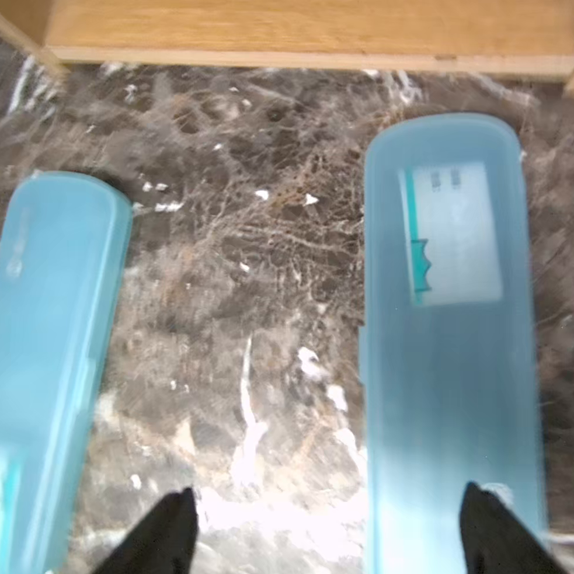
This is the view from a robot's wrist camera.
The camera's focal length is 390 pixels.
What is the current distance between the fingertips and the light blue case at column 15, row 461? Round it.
8 inches
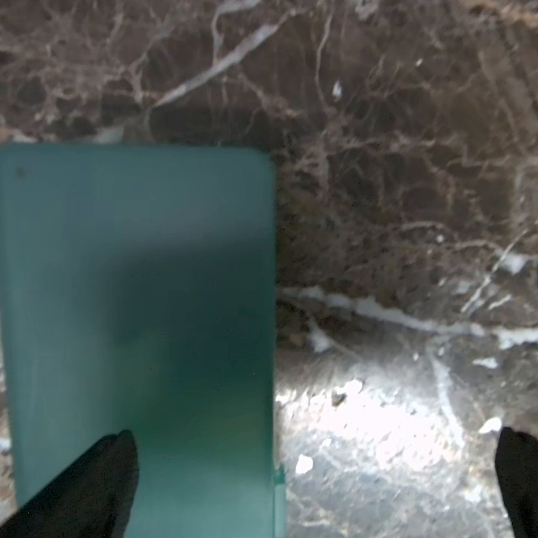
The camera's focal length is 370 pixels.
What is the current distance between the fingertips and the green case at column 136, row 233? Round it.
3 inches
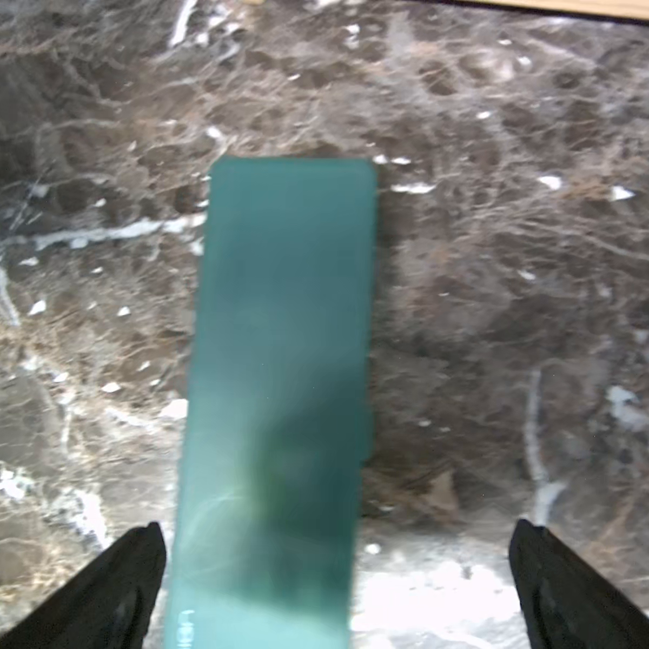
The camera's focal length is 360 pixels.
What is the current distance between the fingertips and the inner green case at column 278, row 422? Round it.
2 inches
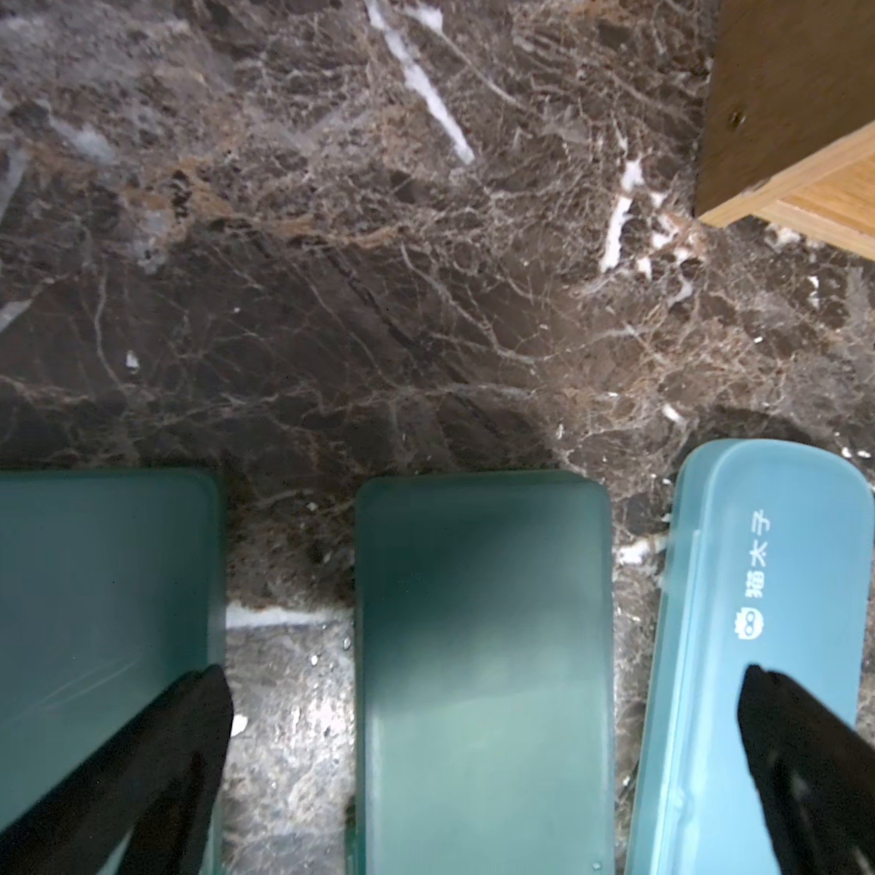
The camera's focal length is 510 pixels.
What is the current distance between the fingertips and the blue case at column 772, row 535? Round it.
4 inches
